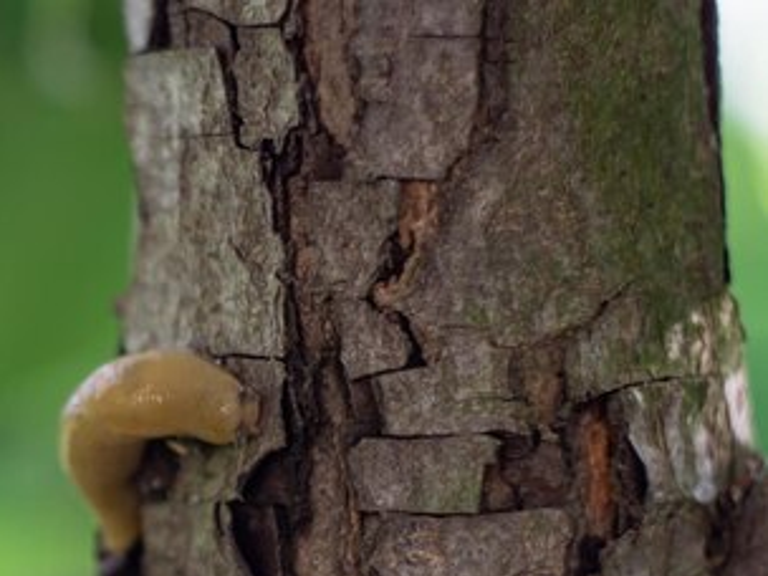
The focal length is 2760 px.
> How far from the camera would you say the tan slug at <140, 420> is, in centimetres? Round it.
44
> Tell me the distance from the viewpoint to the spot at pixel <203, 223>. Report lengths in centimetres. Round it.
44
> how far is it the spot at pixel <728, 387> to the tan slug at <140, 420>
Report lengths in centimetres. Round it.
9
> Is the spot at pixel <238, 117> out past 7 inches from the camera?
yes
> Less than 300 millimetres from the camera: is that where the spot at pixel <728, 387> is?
no
